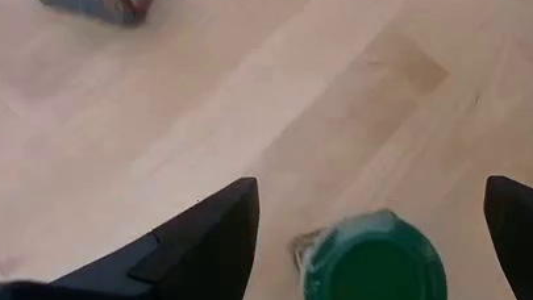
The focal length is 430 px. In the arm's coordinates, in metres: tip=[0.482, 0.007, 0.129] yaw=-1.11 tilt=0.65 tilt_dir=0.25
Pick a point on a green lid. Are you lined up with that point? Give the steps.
Green lid: pixel (377, 283)
Spot straight below the gripper: (311, 227)
Gap right in the image ≈ 0.007 m
Gap up in the image ≈ -0.021 m
Image right, in the arm's axes = (cos(yaw), sin(yaw)) = (cos(-1.11), sin(-1.11)) = (0.445, -0.896)
Image up, in the arm's axes = (-sin(yaw), cos(yaw)) = (0.896, 0.445)
Move = gap right · image right + gap up · image up = 0.007 · (0.445, -0.896) + (-0.021) · (0.896, 0.445) = (-0.016, -0.016) m
Goal = tip + move = (0.482, 0.007) + (-0.016, -0.016) = (0.466, -0.009) m
Distance to move = √((-0.016)² + (-0.016)²) = 0.023 m
Lined up (within 0.02 m)? 0.023 ≥ 0.02, so no
